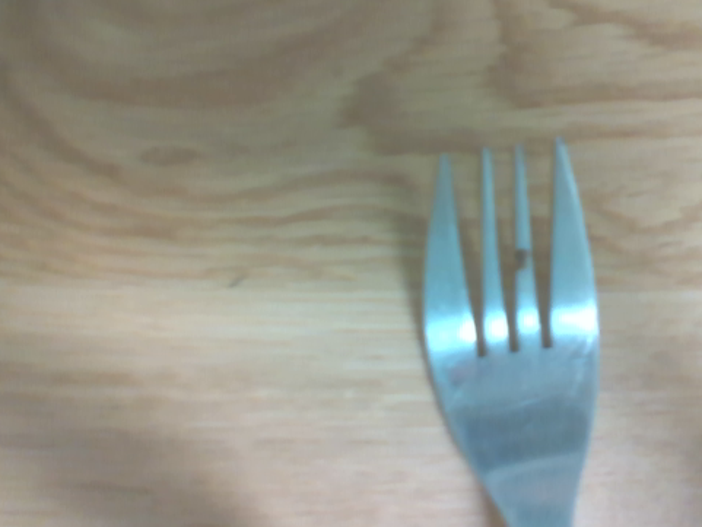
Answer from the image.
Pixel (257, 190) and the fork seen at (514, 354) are 5.1 centimetres apart.
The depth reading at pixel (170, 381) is 15.1 centimetres.
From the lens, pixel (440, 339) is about 14.7 centimetres away.
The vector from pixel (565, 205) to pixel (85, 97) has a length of 8.2 centimetres.
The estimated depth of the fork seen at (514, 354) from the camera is 14.6 centimetres.
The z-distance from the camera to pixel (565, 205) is 14.6 centimetres.
